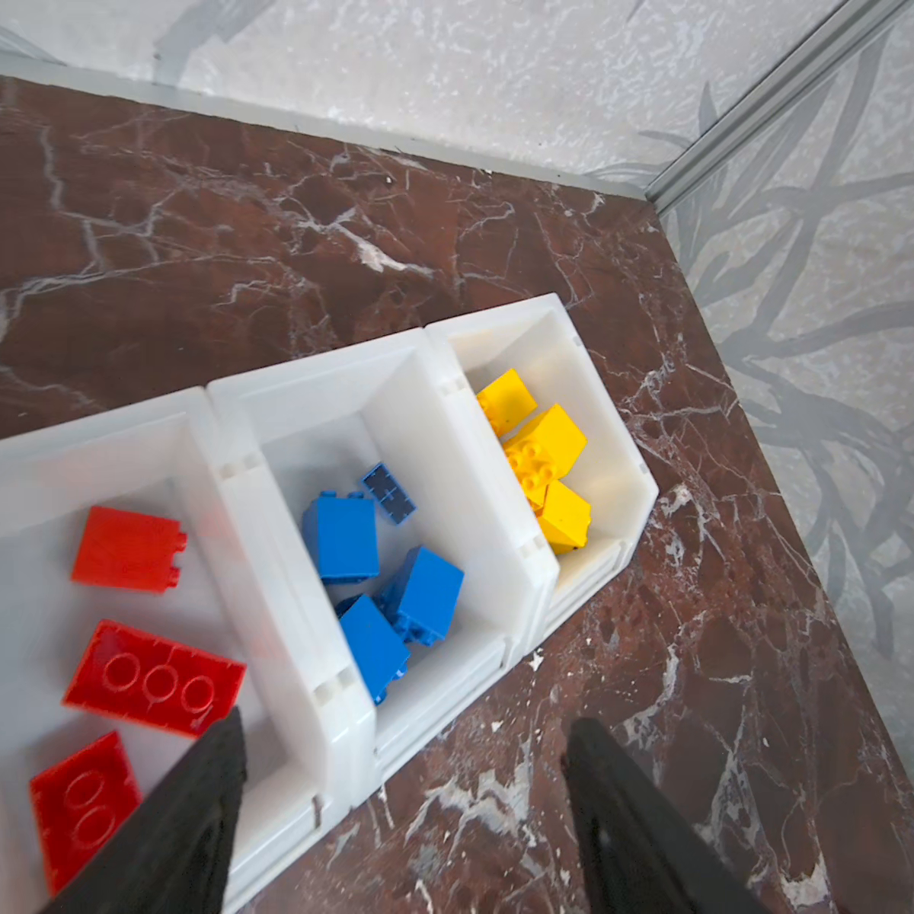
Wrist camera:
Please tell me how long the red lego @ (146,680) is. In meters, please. 0.063 metres
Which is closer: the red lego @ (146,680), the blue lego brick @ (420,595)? the red lego
